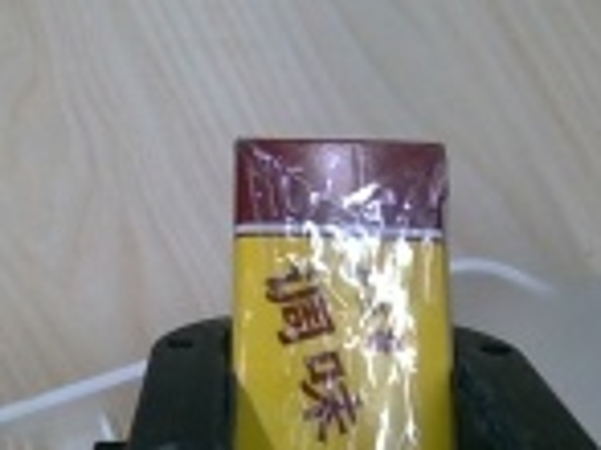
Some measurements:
Euclidean the box at [345, 431]–pixel [267, 182]: 2.8 centimetres
Euclidean pixel [284, 333]–pixel [521, 390]: 2.4 centimetres
Euclidean pixel [468, 382]–pixel [55, 423]: 15.4 centimetres
Euclidean pixel [349, 353]–pixel [492, 321]: 15.5 centimetres
larger camera distance pixel [55, 423] or pixel [284, 333]: pixel [55, 423]
camera-to-box at [345, 431] distance: 8.8 centimetres
